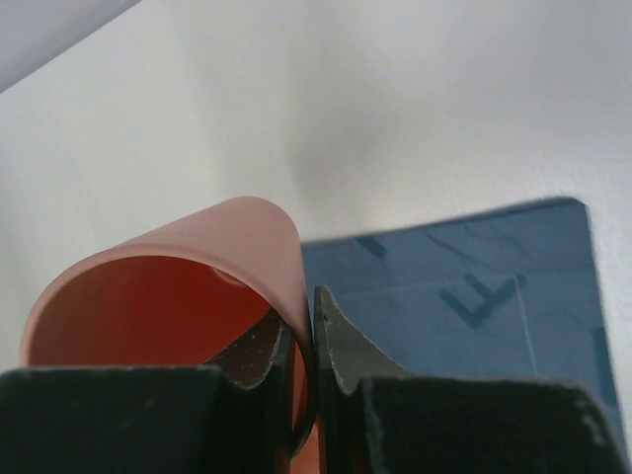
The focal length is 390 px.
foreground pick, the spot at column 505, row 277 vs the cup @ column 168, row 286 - the cup @ column 168, row 286
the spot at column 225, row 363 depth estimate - 7.8 centimetres
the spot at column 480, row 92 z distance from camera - 27.0 centimetres
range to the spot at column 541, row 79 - 25.6 centimetres
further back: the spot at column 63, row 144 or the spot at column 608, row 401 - the spot at column 63, row 144
